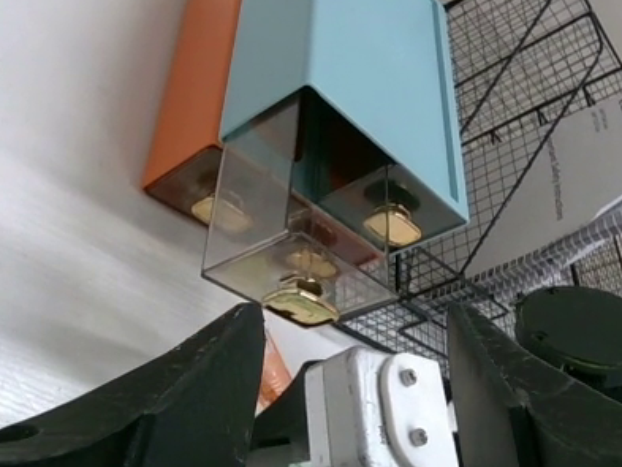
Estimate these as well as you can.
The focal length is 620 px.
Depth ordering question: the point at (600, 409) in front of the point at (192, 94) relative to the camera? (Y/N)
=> Y
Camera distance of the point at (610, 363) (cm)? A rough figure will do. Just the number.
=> 21
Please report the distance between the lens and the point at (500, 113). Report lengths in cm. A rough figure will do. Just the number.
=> 75
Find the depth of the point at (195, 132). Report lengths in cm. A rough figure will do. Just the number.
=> 38
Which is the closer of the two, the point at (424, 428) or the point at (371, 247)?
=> point at (424, 428)
